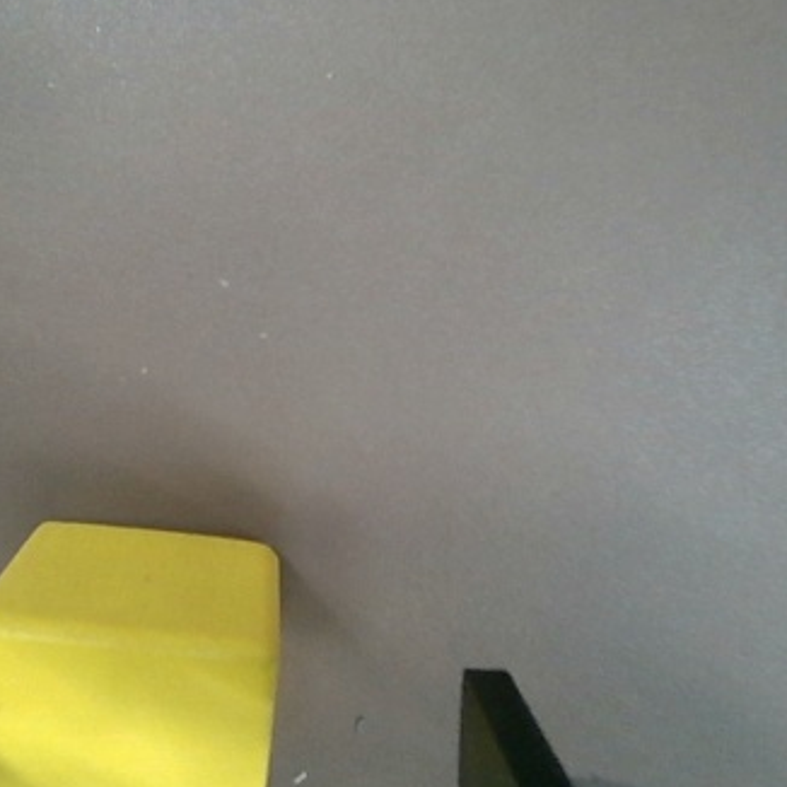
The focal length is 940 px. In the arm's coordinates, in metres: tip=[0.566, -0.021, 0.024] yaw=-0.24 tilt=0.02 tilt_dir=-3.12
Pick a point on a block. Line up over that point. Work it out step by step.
Block: at (117, 723)
Where the gripper would land: (195, 691)
Offset right in the picture ~ -0.009 m
Offset up in the picture ~ 0.009 m (measured in the arm's xy plane; from this camera angle, the point appears below the landing spot)
Picture right, in the arm's axes = (cos(yaw), sin(yaw)) = (cos(-0.24), sin(-0.24)) = (0.971, -0.238)
Picture up, in the arm's axes = (-sin(yaw), cos(yaw)) = (0.238, 0.971)
Move = offset right * picture right + offset up * picture up = -0.009 * (0.971, -0.238) + 0.009 * (0.238, 0.971) = (-0.007, 0.011) m
Goal = tip + move = (0.566, -0.021) + (-0.007, 0.011) = (0.559, -0.010) m
Distance to move = sqrt((-0.007)**2 + 0.011**2) = 0.013 m
Lined up to begin with (within 0.02 m)? 0.013 < 0.02, so yes
